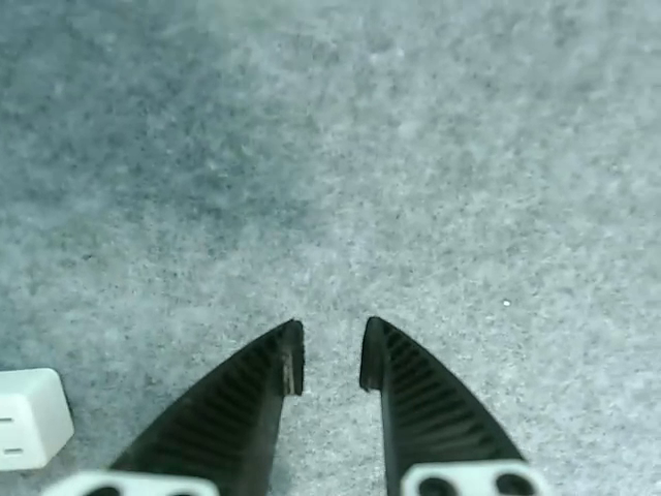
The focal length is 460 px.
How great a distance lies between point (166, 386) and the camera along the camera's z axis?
0.171 meters

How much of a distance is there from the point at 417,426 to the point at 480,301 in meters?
0.083

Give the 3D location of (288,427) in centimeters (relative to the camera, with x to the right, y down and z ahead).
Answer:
(-2.0, 6.7, 17.6)

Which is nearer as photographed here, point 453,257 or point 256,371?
point 256,371

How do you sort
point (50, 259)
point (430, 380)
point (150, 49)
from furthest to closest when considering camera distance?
point (50, 259), point (150, 49), point (430, 380)

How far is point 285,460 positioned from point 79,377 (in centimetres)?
8.2

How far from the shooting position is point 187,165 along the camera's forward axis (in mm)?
145

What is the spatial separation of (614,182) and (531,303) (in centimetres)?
4.8

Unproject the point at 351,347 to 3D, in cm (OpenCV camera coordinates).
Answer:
(0.3, 3.6, 16.7)

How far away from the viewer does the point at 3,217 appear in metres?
0.150

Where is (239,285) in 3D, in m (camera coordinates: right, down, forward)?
(-0.035, 0.013, 0.159)

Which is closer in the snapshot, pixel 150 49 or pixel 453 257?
pixel 150 49

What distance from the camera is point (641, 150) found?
14.8cm

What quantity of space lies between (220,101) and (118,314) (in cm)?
8.1

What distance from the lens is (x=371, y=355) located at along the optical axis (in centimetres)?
11.8

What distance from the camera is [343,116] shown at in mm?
141

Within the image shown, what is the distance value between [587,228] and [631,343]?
0.050m

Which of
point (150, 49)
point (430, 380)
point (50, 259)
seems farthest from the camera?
point (50, 259)

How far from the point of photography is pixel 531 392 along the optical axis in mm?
175

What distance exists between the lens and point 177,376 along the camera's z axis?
0.169m

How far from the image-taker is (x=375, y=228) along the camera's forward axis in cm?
15.3

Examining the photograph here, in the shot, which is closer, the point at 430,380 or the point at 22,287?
the point at 430,380
